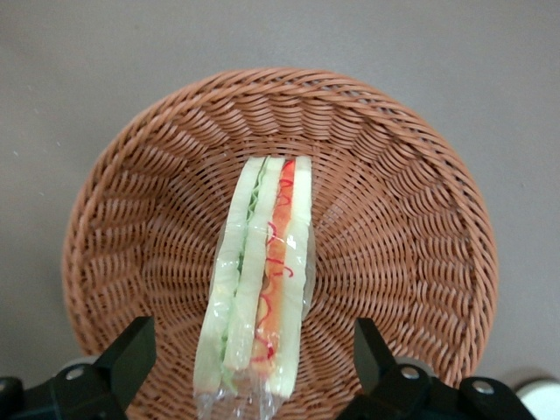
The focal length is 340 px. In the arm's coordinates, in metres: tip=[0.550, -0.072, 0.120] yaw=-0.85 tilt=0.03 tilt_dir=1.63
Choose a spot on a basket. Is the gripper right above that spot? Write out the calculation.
Basket: at (407, 249)
Spot straight below the gripper: (258, 317)
Error right in the image ≈ 0.107 m
Error up in the image ≈ 0.010 m
Image right, in the arm's axes = (cos(yaw), sin(yaw)) = (cos(-0.85), sin(-0.85)) = (0.660, -0.751)
Image up, in the arm's axes = (-sin(yaw), cos(yaw)) = (0.751, 0.660)
Move = error right × image right + error up × image up = 0.107 × (0.660, -0.751) + 0.010 × (0.751, 0.660) = (0.078, -0.074) m
Goal = tip + move = (0.550, -0.072) + (0.078, -0.074) = (0.628, -0.146) m
Distance to move = √(0.078² + (-0.074)²) = 0.108 m
Lined up (within 0.02 m)? 0.108 ≥ 0.02, so no
